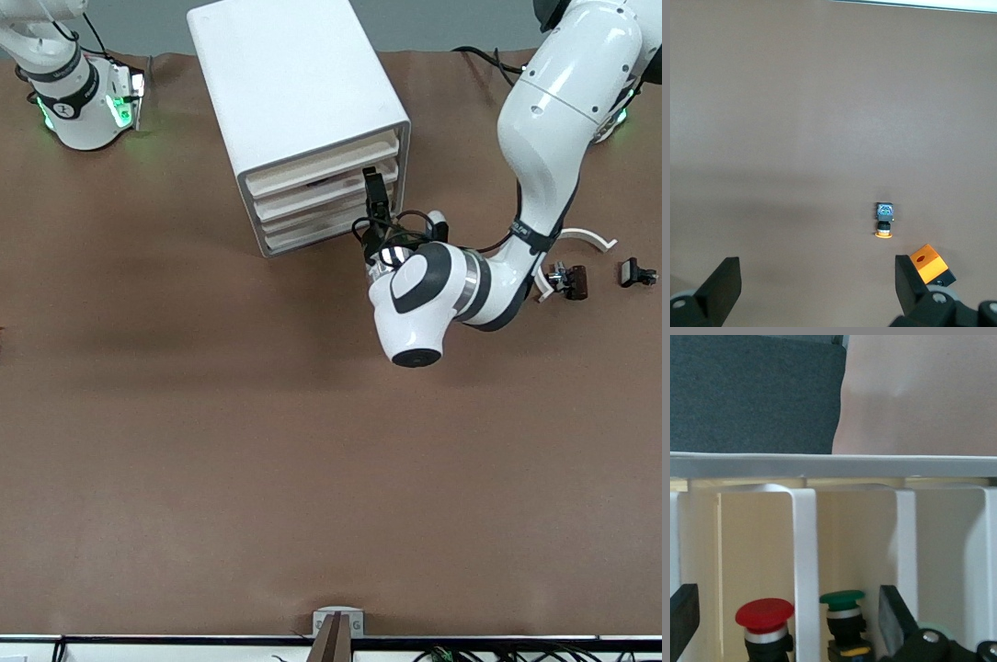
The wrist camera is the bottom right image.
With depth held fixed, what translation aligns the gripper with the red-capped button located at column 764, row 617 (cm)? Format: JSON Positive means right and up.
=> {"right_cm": -1.9, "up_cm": -3.0}
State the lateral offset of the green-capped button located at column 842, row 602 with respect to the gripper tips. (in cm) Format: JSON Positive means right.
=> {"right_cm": 3.7}
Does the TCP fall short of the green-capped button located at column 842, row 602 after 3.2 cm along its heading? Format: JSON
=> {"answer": true}
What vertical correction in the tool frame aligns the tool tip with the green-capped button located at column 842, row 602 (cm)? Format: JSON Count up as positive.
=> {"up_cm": -3.7}
